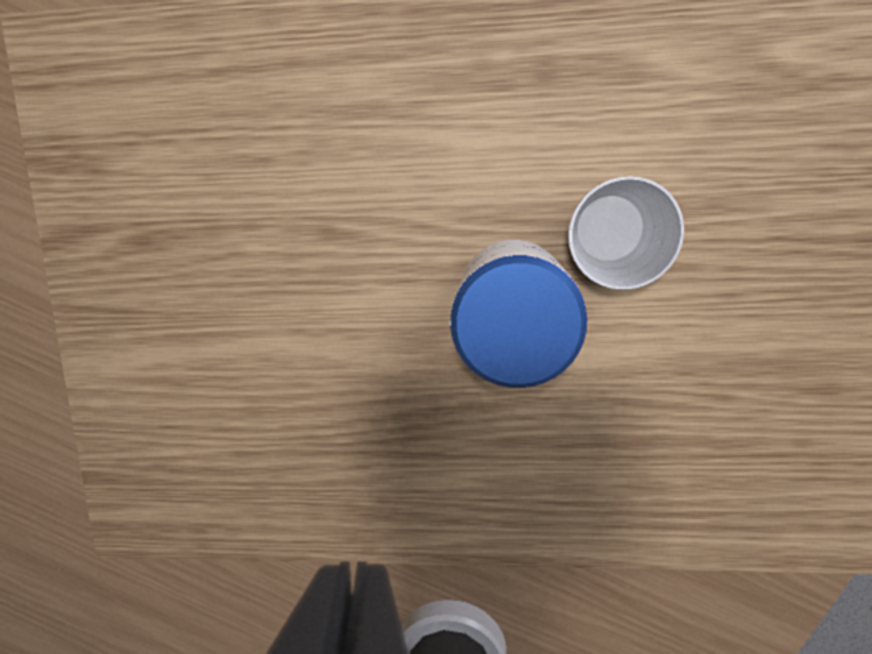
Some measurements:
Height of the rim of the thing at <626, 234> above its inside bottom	2.1 inches
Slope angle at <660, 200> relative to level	82 deg
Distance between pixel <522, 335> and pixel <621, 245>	5.3 inches
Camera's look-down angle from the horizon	76 deg
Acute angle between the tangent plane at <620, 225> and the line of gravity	90 deg
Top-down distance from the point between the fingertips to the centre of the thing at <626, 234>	4.0 inches
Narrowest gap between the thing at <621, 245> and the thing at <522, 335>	0.3 inches
